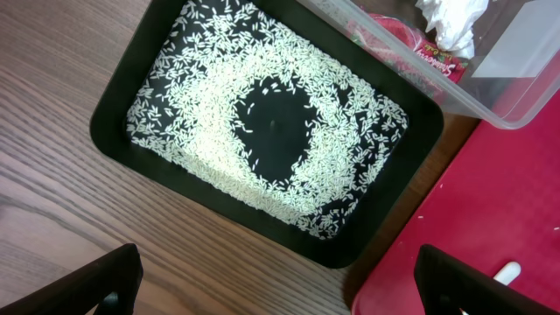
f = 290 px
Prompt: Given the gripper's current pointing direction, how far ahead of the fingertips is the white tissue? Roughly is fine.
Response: approx. 21 centimetres

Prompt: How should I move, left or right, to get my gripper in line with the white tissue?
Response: right

